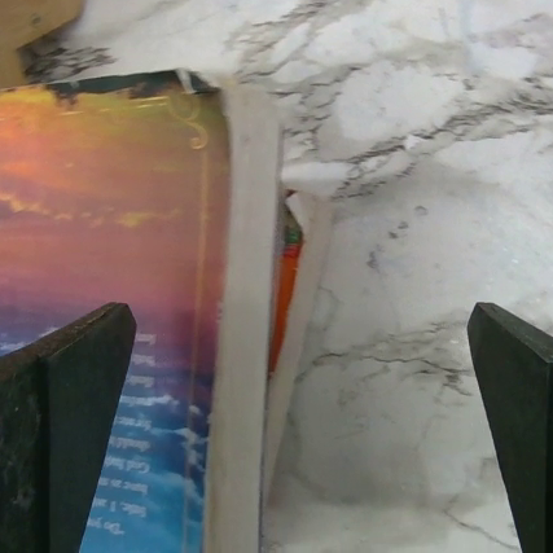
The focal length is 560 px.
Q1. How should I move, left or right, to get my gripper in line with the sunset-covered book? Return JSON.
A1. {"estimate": "left"}

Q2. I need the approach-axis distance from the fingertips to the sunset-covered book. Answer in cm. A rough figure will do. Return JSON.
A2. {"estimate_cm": 5}

